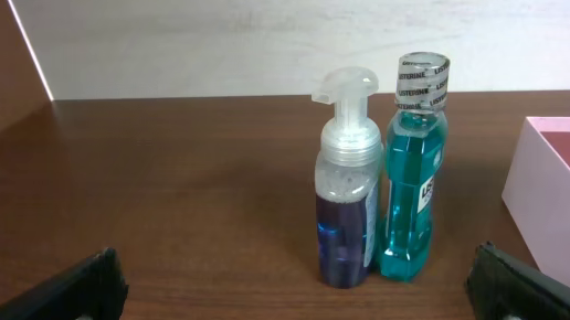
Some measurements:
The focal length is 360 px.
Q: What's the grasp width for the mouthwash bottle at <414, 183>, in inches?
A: about 1.4 inches
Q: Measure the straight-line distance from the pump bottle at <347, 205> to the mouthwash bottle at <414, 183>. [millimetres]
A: about 48 millimetres
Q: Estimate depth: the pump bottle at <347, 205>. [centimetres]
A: about 24.2 centimetres
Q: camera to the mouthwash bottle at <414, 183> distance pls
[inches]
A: about 9.5 inches
